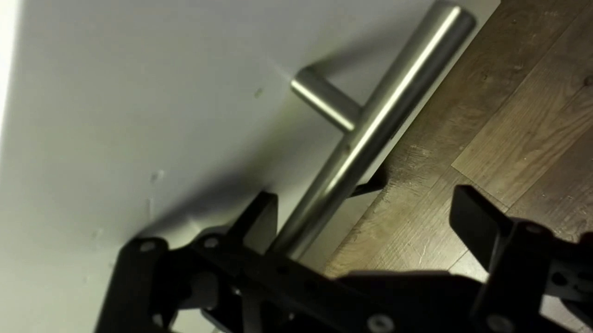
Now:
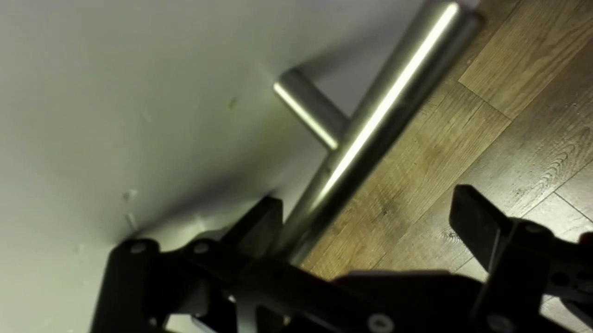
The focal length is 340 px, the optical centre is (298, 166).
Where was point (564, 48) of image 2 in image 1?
[550, 147]
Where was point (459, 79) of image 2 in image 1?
[450, 168]
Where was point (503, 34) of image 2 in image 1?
[491, 129]
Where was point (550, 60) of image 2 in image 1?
[537, 158]
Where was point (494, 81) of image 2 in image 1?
[484, 172]
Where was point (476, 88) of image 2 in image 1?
[468, 177]
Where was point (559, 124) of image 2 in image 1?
[551, 218]
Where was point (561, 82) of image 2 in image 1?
[550, 179]
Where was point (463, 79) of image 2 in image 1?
[453, 167]
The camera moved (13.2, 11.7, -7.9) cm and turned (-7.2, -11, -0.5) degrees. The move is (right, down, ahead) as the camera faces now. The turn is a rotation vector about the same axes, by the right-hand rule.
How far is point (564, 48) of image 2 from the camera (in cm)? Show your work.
In image 1: (550, 147)
Lens distortion: small
Corrected for the turn = (550, 147) rotated by (7.2, 11, 0.5) degrees = (676, 99)
Parallax in x = 676 - 564 = 112 px
Pixels from centre = 676 - 298 = 378 px
Depth = (focal length * move right - pixels from centre * move ahead) / parallax = (340 * 13.2 - 378 * (-7.9)) / 112 = (4488 - (-2986.2)) / 112 = 7474.2 / 112 = 66.7 cm
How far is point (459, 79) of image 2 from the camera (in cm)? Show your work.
In image 1: (450, 168)
Lens distortion: small
Corrected for the turn = (450, 168) rotated by (7.2, 11, 0.5) degrees = (539, 124)
Parallax in x = 539 - 459 = 80 px
Pixels from centre = 539 - 298 = 241 px
Depth = (focal length * move right - pixels from centre * move ahead) / parallax = (340 * 13.2 - 241 * (-7.9)) / 80 = (4488 - (-1903.9)) / 80 = 6391.9 / 80 = 79.9 cm
